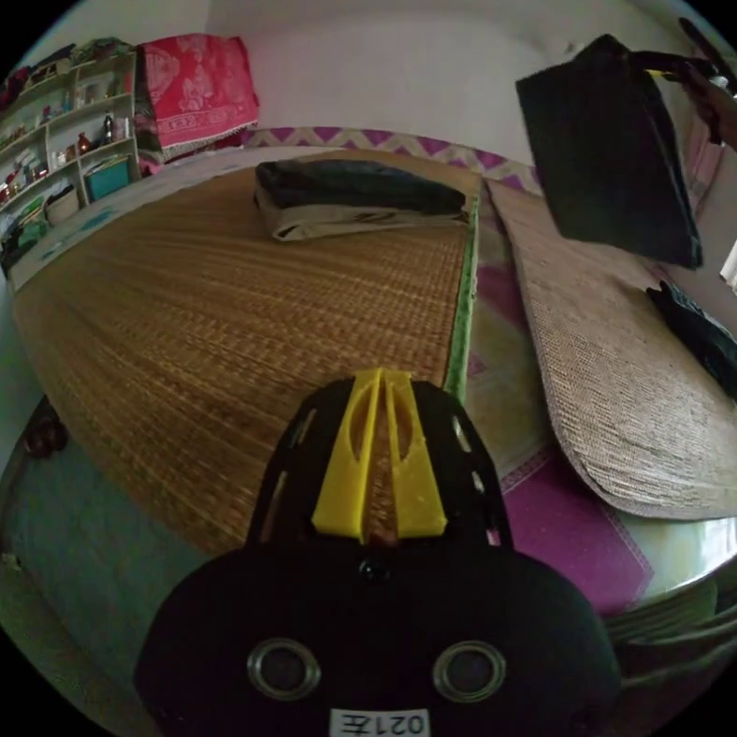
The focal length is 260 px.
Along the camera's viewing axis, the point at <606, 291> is 45.8 centimeters out.
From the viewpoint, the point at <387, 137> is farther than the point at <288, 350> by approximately 116.9 centimeters.
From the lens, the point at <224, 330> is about 24.6 centimeters away.
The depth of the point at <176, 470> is 15.7 centimeters.
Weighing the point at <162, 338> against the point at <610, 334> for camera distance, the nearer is the point at <162, 338>.
